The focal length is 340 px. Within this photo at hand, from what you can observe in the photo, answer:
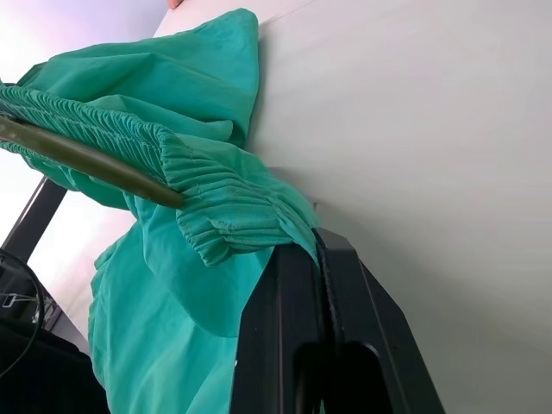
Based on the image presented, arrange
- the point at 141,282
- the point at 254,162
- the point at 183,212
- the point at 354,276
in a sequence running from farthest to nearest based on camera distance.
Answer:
1. the point at 141,282
2. the point at 254,162
3. the point at 183,212
4. the point at 354,276

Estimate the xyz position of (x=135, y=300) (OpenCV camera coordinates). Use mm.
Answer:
(-91, 63, 226)

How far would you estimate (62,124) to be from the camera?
0.379 feet

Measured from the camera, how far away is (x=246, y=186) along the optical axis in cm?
10.2

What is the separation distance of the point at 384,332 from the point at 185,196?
63 mm

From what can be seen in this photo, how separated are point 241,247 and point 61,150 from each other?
5.8 cm

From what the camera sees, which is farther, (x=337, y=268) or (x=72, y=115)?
(x=72, y=115)

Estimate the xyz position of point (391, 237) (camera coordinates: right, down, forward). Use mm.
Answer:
(56, 15, 159)

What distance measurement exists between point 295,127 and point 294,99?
3.0cm

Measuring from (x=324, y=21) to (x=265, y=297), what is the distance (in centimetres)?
27.8

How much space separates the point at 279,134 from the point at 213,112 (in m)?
0.053

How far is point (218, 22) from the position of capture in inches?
12.87

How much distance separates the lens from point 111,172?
95 millimetres

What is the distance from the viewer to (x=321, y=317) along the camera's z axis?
62 mm

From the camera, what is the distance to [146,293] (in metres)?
0.224

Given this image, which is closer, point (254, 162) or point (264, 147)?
point (254, 162)

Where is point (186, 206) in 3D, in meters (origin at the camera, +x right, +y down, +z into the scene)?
(-0.024, 0.000, 0.096)

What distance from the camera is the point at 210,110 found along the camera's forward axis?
0.258 meters

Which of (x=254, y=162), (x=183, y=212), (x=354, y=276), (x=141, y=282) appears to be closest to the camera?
(x=354, y=276)

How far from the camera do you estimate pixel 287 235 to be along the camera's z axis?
83 millimetres

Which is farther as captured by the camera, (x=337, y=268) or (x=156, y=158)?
(x=156, y=158)

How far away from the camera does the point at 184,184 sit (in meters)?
0.098

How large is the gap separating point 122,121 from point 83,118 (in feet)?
0.064
